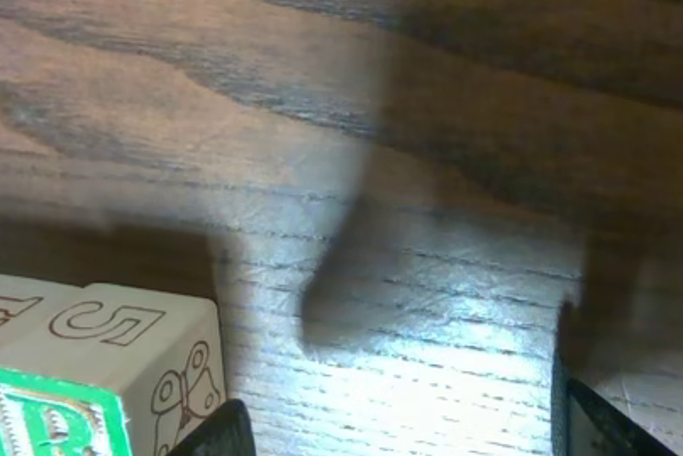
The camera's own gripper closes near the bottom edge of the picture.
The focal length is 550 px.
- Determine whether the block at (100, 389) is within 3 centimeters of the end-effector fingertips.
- no
